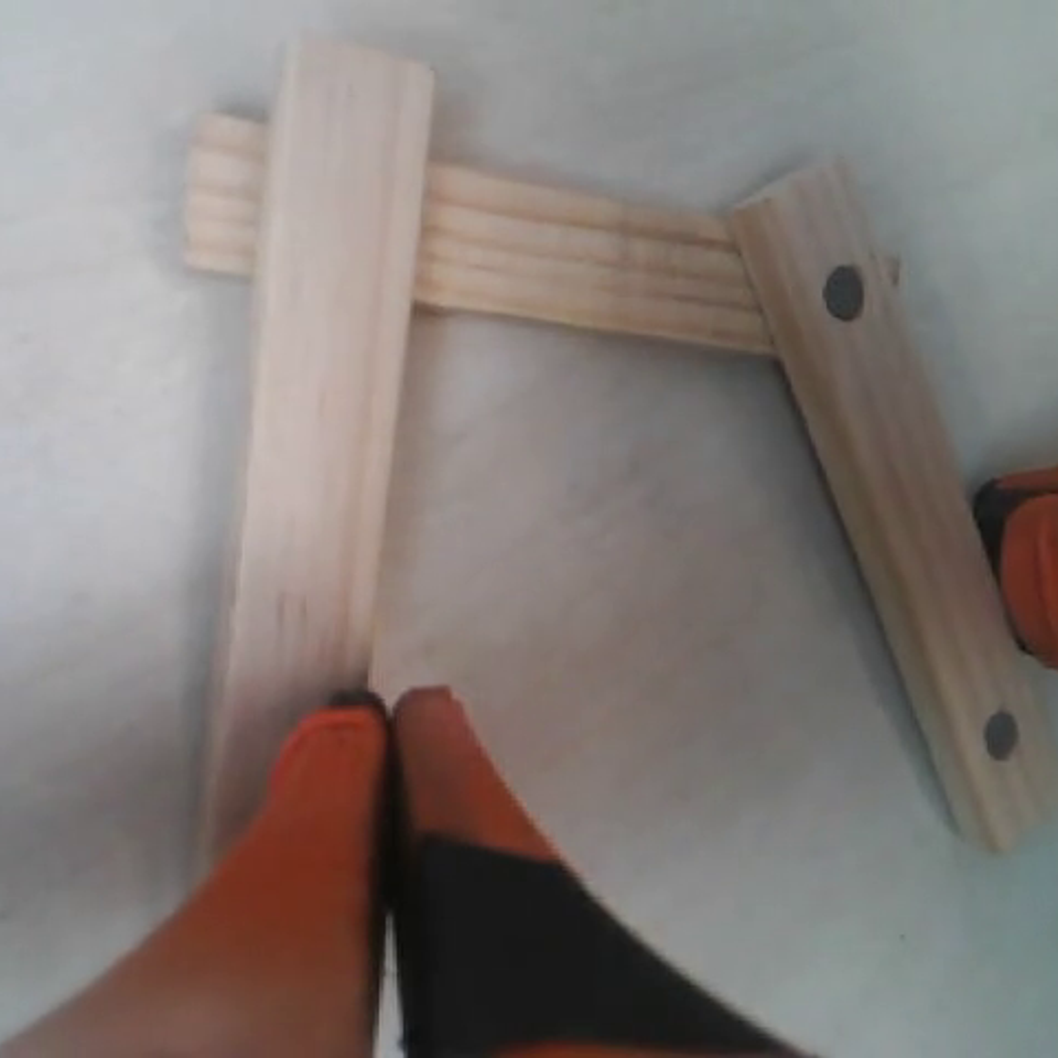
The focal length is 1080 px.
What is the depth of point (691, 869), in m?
0.155
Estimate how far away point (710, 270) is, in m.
0.155
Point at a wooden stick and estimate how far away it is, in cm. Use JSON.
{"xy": [858, 380], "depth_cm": 15.7}
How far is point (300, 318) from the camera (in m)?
0.122
